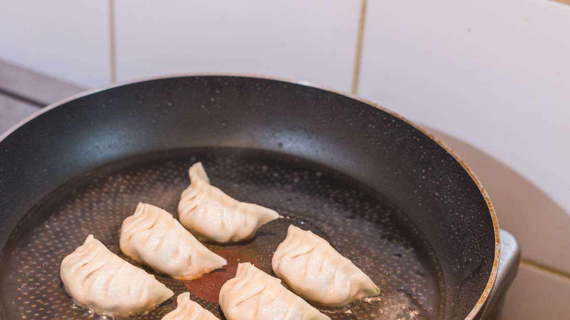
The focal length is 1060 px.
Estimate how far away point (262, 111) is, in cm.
78.5
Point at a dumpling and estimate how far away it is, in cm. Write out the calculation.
Pixel: (109, 281)
Opposite edges: (61, 262), (163, 301)
Size in pixels = √((163 - 61)² + (301 - 262)²) = 109 px
Physical size ≈ 6.7 cm
Distance = focal length · physical size / size in pixels = 1060 · 6.7 / 109 = 65.2 cm
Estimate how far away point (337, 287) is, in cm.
65.9
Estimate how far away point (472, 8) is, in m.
0.709
